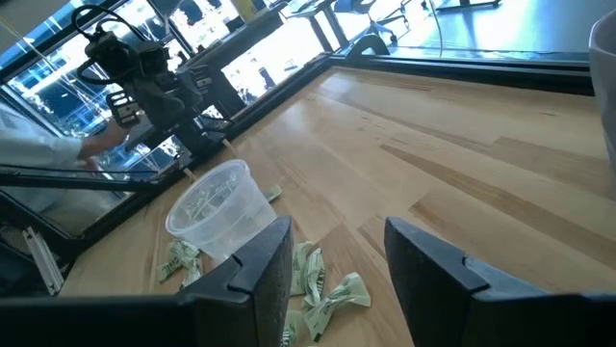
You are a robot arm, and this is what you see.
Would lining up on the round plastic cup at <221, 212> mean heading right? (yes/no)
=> no
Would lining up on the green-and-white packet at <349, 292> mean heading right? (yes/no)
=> yes
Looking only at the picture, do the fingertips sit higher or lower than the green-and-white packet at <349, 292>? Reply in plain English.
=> In the picture, the fingertips appear higher than the green-and-white packet at <349, 292>.
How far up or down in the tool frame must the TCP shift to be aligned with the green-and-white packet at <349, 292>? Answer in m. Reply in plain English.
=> The TCP, moving up or down in the tool frame to center on the green-and-white packet at <349, 292>, needs to go 0.114 metres down.
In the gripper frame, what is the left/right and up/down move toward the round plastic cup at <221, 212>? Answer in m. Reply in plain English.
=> To line the gripper up with the round plastic cup at <221, 212> in its own frame, it should move 0.091 metres left and 0.075 metres down.
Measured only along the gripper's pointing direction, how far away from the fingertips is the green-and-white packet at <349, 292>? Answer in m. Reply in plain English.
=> Along where the gripper points, the separation between its tips and the green-and-white packet at <349, 292> is 0.098 metres.
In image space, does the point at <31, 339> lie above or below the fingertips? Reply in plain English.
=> The point at <31, 339> appears below the fingertips in the photo.
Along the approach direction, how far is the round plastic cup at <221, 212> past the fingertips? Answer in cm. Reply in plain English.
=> The approach-axis offset between the TCP and the round plastic cup at <221, 212> is 15.6 centimetres.
